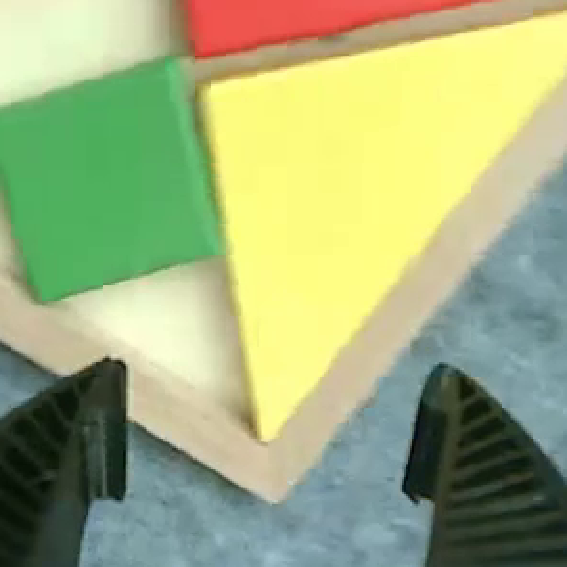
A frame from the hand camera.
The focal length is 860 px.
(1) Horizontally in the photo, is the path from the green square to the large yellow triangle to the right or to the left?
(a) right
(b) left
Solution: a
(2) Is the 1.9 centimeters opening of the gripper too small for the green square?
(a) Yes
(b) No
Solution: a
